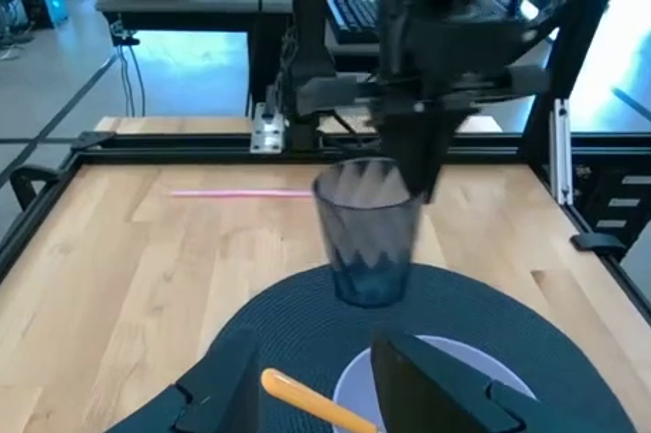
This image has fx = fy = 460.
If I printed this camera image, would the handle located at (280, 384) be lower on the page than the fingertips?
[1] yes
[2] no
[1]
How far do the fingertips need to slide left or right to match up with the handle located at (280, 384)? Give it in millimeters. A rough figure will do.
left: 4 mm
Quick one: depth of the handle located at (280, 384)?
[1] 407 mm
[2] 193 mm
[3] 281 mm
[3]
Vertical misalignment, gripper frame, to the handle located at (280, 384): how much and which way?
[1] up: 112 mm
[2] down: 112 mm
[2]
